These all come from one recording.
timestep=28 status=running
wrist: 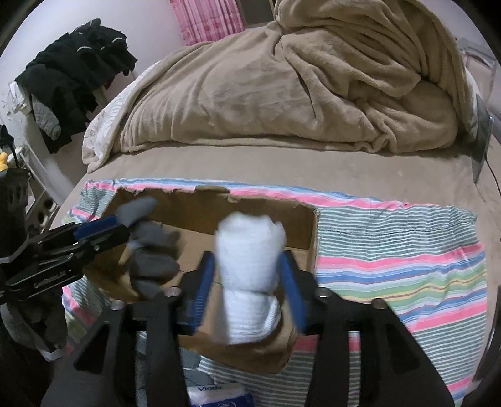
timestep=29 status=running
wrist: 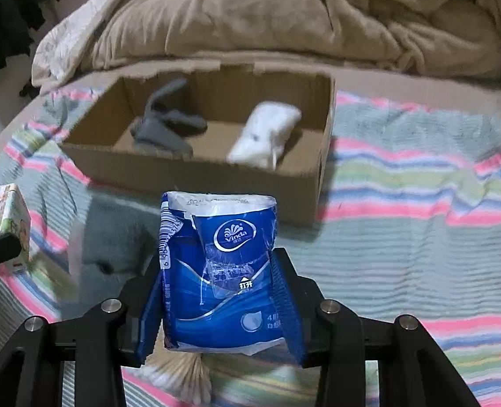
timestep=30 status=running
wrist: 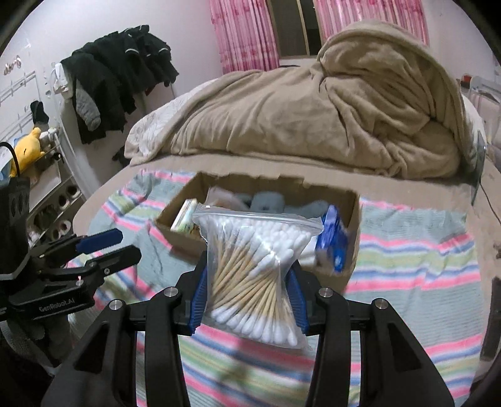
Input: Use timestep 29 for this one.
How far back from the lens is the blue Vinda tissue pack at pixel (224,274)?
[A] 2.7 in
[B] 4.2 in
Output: [B]
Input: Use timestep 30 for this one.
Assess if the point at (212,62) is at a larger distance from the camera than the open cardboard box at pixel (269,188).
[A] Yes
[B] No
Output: [A]
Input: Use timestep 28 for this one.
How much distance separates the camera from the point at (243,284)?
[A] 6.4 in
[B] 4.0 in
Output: [B]
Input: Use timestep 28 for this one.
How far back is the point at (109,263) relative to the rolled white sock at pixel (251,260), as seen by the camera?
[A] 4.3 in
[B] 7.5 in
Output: [A]
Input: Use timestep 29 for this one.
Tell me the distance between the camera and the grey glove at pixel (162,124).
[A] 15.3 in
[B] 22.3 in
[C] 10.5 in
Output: [C]
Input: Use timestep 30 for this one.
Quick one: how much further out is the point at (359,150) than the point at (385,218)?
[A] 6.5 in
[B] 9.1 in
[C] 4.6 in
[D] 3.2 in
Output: [C]
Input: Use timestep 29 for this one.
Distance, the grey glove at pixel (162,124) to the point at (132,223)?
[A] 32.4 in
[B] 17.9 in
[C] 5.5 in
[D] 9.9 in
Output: [C]
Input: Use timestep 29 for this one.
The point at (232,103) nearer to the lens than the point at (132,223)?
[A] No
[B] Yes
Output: [A]
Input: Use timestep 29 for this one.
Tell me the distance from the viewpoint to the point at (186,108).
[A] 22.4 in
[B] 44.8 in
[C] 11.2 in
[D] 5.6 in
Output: [C]
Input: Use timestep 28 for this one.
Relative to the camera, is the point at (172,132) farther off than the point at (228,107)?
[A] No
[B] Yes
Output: [B]
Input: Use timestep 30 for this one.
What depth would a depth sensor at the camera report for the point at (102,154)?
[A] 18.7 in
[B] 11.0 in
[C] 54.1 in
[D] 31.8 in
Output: [C]
